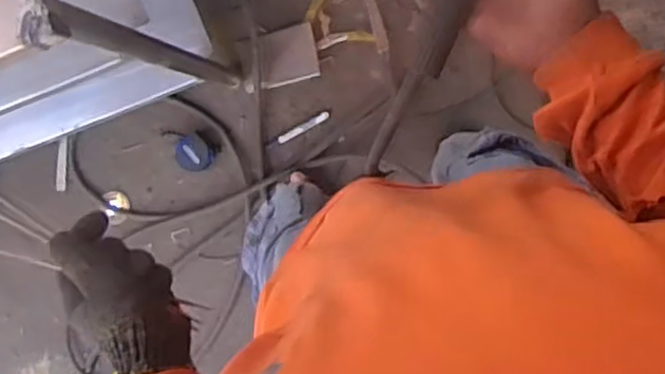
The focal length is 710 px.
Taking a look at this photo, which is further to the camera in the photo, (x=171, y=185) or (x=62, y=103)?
(x=171, y=185)

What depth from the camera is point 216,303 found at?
1376 mm

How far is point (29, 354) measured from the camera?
4.726 ft

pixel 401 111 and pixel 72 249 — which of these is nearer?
pixel 72 249

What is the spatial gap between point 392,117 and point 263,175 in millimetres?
274

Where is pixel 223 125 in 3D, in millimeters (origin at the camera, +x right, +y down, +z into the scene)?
(-213, -120, 1384)

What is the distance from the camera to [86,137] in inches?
56.13

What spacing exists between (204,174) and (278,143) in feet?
0.540

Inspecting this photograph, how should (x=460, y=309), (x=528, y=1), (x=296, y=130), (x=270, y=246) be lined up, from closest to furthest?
1. (x=460, y=309)
2. (x=528, y=1)
3. (x=270, y=246)
4. (x=296, y=130)

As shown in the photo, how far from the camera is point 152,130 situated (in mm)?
1390

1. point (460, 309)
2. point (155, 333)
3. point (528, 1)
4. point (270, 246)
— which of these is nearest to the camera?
point (460, 309)

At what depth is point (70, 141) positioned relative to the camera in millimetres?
1414

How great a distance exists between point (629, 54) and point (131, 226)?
1172 mm

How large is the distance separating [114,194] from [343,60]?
1.741 ft

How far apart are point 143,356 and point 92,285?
0.218 feet

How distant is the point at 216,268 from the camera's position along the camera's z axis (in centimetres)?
139.2

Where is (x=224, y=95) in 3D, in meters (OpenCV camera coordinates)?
(-0.209, -0.176, 1.369)

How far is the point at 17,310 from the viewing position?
148.2cm

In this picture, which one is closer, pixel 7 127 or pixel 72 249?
pixel 72 249

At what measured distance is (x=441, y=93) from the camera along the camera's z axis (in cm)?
135.5

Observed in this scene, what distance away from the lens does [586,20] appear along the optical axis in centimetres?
45.0

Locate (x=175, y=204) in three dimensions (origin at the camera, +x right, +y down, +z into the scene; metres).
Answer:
(-0.317, 0.035, 1.436)

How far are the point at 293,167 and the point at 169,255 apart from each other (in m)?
0.327
